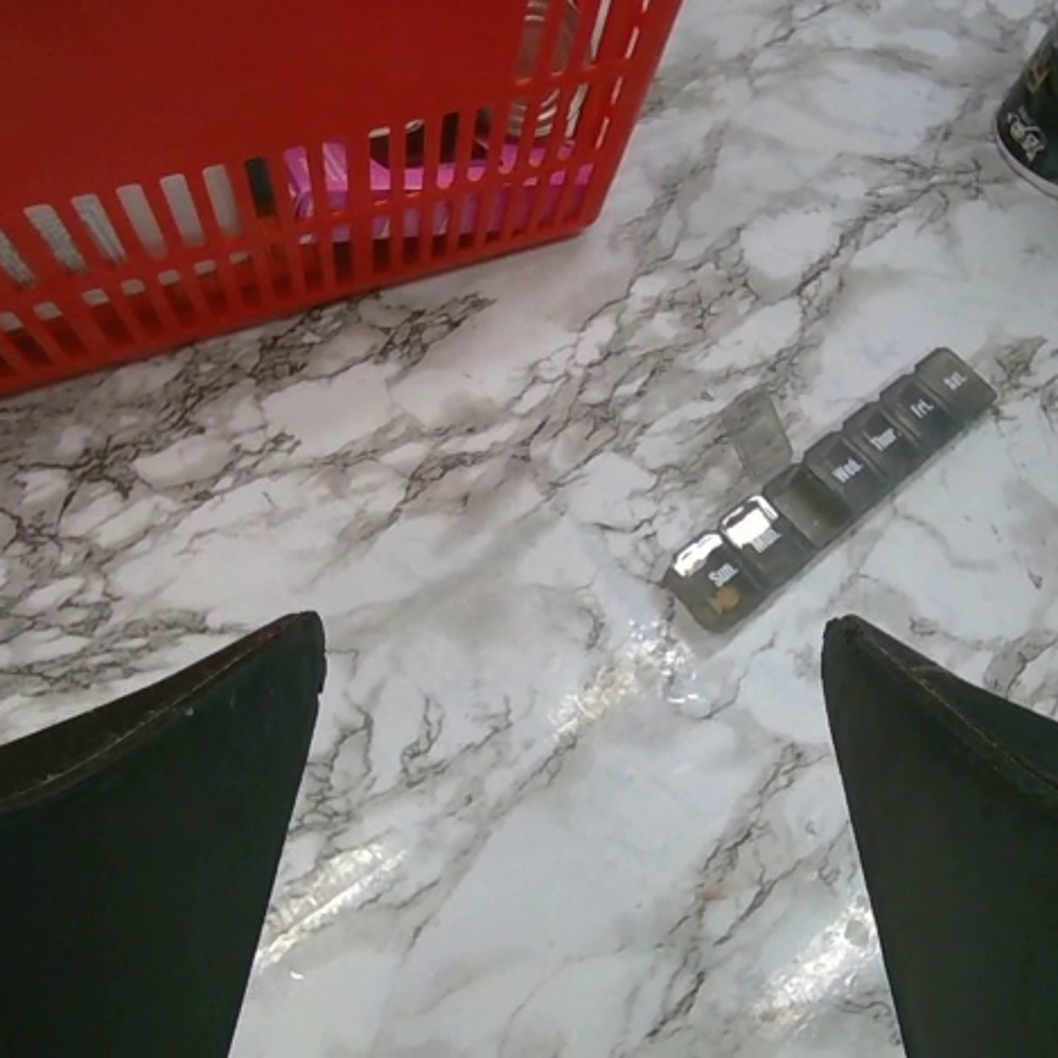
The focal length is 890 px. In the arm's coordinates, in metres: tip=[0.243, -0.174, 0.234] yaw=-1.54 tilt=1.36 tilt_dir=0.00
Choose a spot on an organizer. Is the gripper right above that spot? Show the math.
Organizer: at (138, 165)
Going straight down, the gripper lands at: (511, 838)
Offset right in the image: about -0.145 m
Offset up in the image: about 0.199 m
Image right, in the arm's axes = (cos(yaw), sin(yaw)) = (cos(-1.54), sin(-1.54)) = (0.031, -1.000)
Image up, in the arm's axes = (-sin(yaw), cos(yaw)) = (1.000, 0.031)
Move = offset right * image right + offset up * image up = -0.145 * (0.031, -1.000) + 0.199 * (1.000, 0.031) = (0.195, 0.151) m
New position = tip + move = (0.243, -0.174) + (0.195, 0.151) = (0.438, -0.023) m
Length of the move = sqrt(0.195^2 + 0.151^2) = 0.247 m
Lined up (within 0.02 m)? 0.247 >= 0.02, so no
